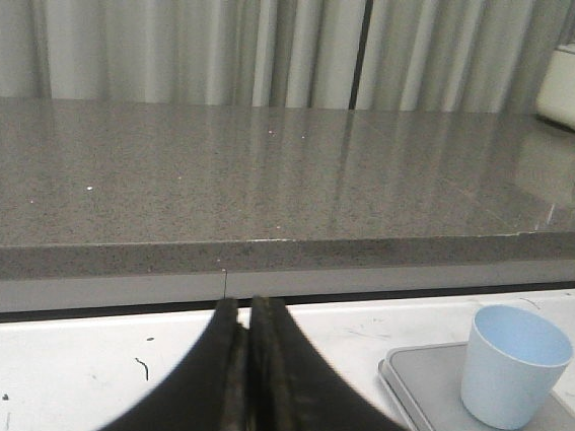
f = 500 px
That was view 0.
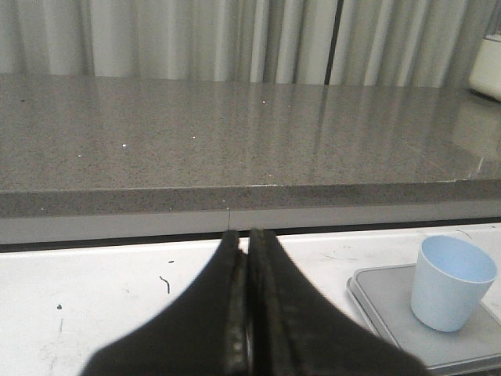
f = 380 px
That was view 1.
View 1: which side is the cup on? right
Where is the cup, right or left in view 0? right
